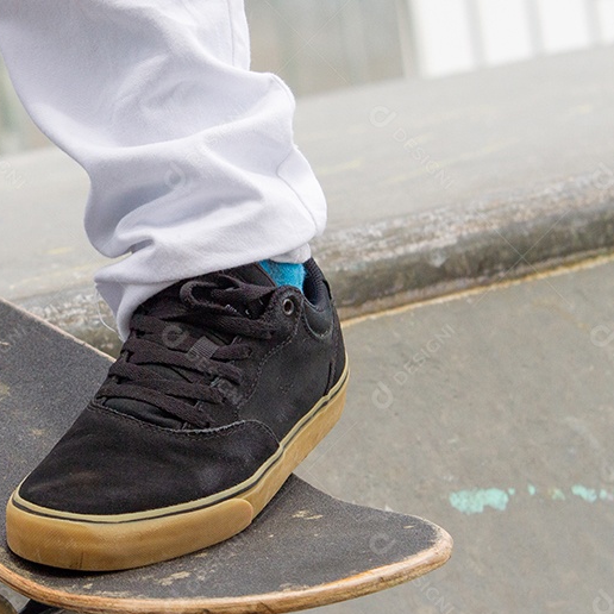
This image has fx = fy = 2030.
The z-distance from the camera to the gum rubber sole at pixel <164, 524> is 116.0 cm.
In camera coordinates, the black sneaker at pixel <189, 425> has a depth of 119.4 cm.
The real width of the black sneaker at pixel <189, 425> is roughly 12.5 cm.
